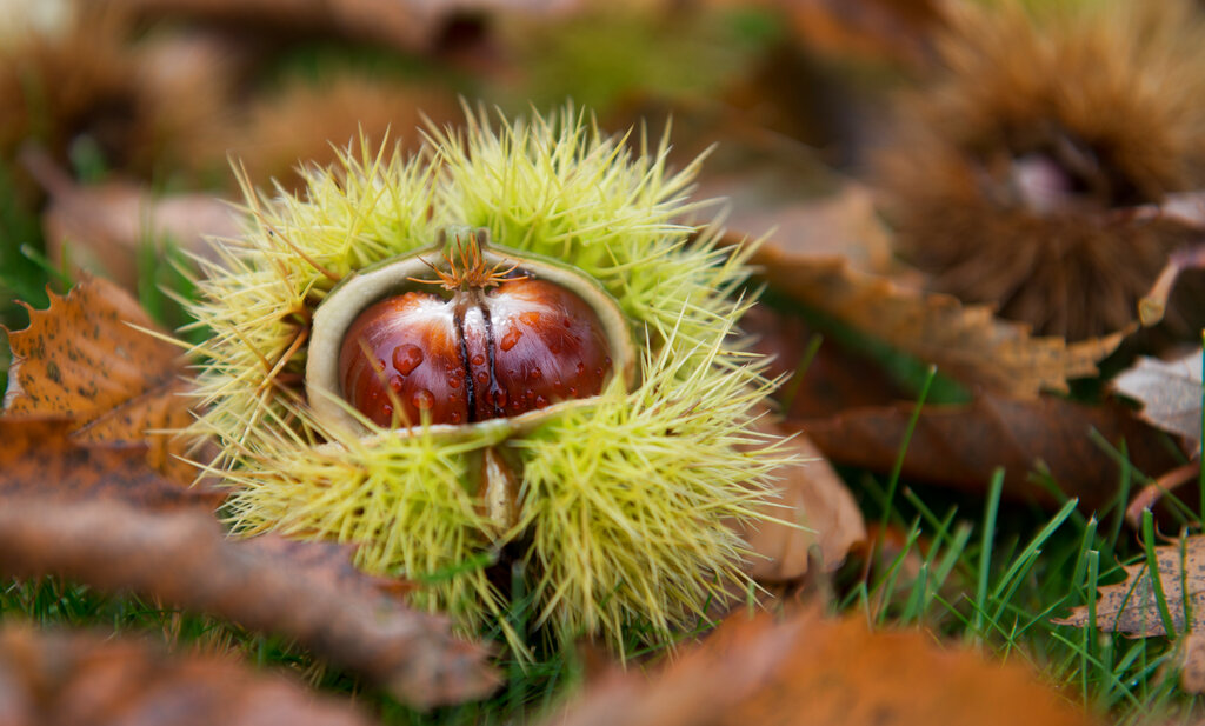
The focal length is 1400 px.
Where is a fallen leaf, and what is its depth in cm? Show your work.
Pixel: (998, 446)
Opposite edges: (792, 424), (1171, 453)
Size in pixels = sqrt((1171 - 792)^2 + (453 - 424)^2) = 380 px
Real size ≈ 5.3 cm
Distance = focal length * real size / size in pixels = 1400 * 5.3 / 380 = 19.5 cm
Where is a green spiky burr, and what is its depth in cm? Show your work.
Pixel: (516, 475)
Opposite edges: (212, 264), (761, 495)
Size in pixels = sqrt((761 - 212)^2 + (495 - 264)^2) = 596 px
Real size ≈ 6.8 cm
Distance = focal length * real size / size in pixels = 1400 * 6.8 / 596 = 16.0 cm
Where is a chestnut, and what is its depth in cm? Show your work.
Pixel: (464, 339)
Opposite edges: (312, 348), (625, 328)
Size in pixels = sqrt((625 - 312)^2 + (348 - 328)^2) = 314 px
Real size ≈ 3.6 cm
Distance = focal length * real size / size in pixels = 1400 * 3.6 / 314 = 16.1 cm
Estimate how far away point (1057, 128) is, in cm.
22.8
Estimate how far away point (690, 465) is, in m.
0.153
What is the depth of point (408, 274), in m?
0.166
